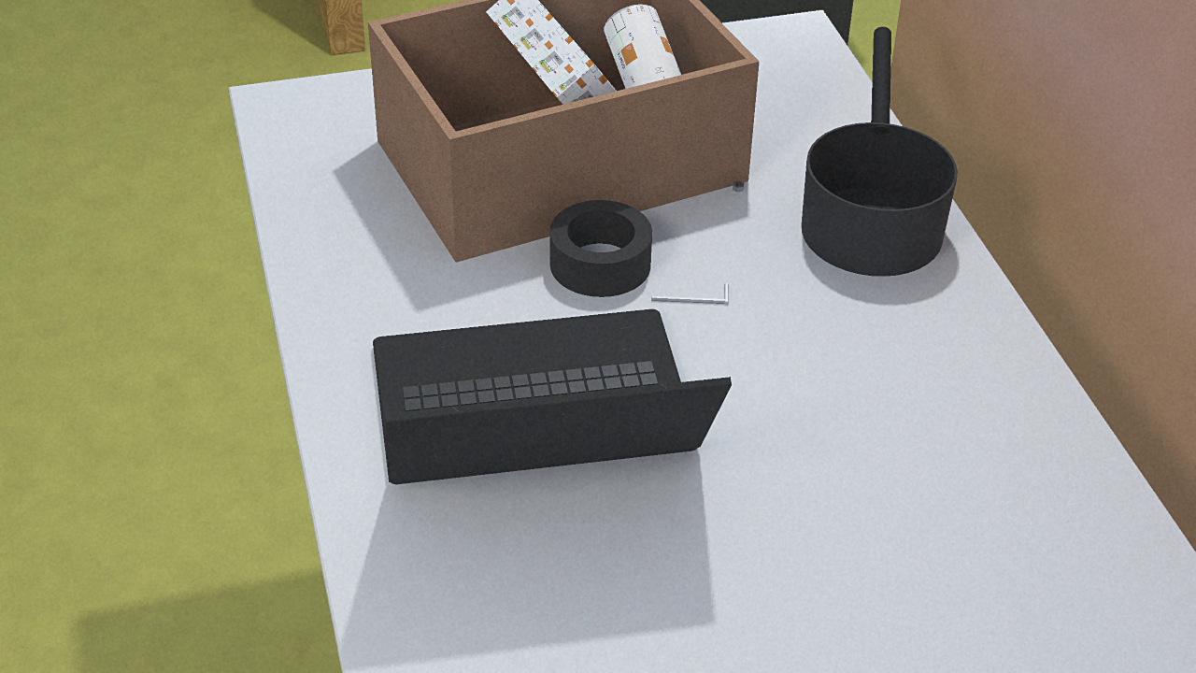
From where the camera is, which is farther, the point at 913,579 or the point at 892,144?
the point at 892,144

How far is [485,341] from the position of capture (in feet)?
6.130

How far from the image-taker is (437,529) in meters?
1.682

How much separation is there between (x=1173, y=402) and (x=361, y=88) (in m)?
1.067

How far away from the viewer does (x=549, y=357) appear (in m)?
1.851

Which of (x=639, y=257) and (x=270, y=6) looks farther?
(x=270, y=6)

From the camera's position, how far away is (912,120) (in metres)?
2.478

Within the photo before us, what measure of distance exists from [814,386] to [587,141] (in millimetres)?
381

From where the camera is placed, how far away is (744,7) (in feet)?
11.320

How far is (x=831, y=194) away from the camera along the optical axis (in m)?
1.936

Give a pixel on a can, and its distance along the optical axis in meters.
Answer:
[640,46], 2.019 meters

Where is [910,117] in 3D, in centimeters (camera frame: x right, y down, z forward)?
(44.4, -31.1, 248.3)

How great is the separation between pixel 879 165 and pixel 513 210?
44.6cm

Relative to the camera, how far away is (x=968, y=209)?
7.690 ft

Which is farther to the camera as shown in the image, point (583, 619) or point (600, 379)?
point (600, 379)

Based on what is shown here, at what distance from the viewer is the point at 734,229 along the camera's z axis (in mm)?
2040

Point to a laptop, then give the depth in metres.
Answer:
(533, 374), 1.830 metres

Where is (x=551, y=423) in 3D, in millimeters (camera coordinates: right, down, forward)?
(-43, 81, 1614)

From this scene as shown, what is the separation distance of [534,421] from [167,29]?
252.1 cm
